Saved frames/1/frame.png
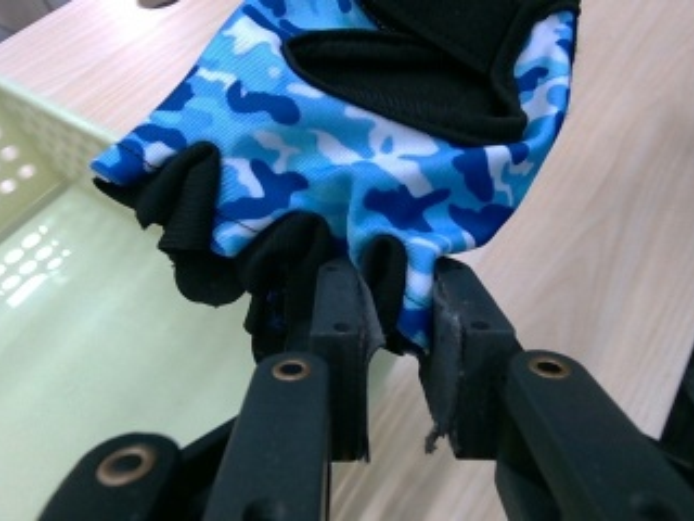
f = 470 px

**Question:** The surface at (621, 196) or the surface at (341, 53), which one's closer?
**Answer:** The surface at (341, 53)

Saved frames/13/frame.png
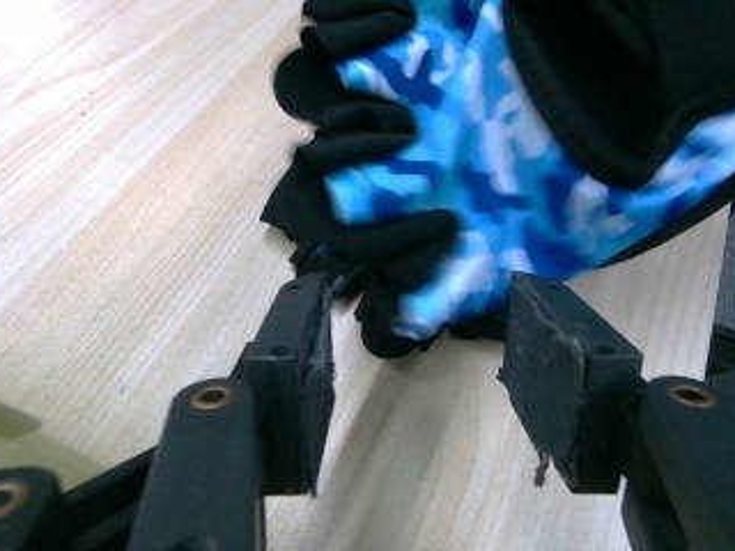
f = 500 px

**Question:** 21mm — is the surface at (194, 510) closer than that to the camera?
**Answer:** No

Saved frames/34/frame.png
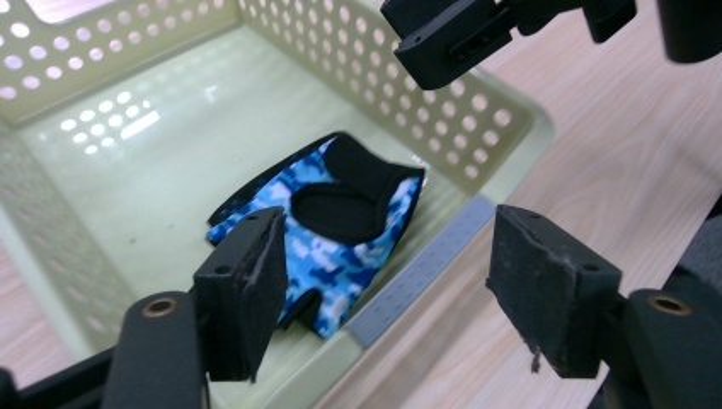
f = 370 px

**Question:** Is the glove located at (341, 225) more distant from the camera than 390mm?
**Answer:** No

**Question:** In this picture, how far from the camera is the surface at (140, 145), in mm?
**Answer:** 254mm

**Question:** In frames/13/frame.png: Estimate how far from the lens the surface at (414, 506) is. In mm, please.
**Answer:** 119mm

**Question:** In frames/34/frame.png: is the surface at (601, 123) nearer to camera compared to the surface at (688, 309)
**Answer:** No

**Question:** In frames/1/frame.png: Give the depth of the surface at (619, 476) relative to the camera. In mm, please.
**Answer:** 48mm

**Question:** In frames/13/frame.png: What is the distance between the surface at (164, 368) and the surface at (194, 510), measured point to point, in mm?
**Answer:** 96mm

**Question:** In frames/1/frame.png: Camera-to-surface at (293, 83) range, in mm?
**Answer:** 88mm

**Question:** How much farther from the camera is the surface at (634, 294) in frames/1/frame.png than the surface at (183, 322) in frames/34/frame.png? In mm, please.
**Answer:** 182mm

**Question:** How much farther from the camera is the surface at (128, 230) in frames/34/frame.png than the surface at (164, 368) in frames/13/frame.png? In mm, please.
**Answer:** 82mm

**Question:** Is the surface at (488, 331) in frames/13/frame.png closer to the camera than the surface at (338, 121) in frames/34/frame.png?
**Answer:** Yes

